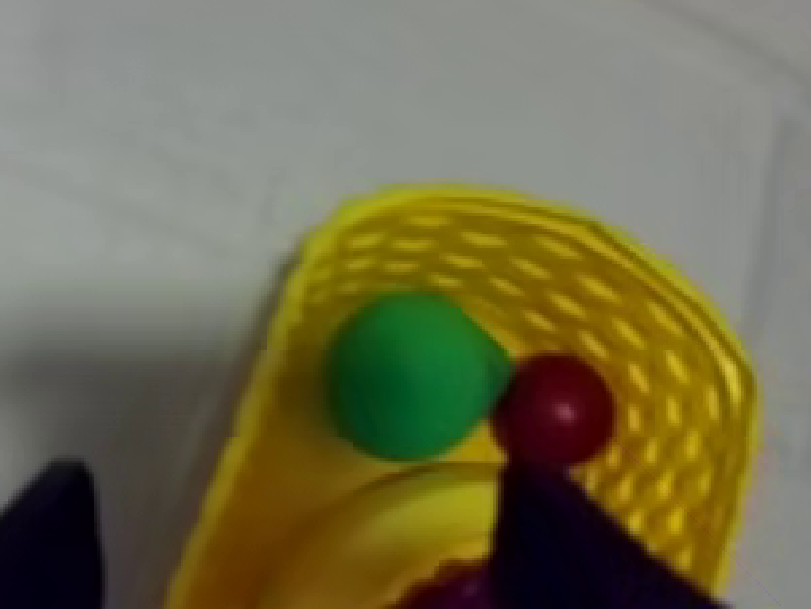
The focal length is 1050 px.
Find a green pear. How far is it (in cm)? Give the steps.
Position in the image: (413, 373)
Edges: (348, 438), (470, 316)
Apparent size = sqrt((470 - 348)^2 + (438 - 316)^2) = 173 px
Actual size ≈ 6.4 cm
Distance = focal length * actual size / apparent size = 1050 * 6.4 / 173 = 38.8 cm
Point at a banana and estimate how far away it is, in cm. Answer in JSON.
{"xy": [343, 553], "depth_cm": 39.1}
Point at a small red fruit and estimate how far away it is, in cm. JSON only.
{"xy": [559, 408], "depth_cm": 39.4}
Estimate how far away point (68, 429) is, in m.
0.392
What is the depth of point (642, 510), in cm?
38.3
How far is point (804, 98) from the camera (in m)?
0.508
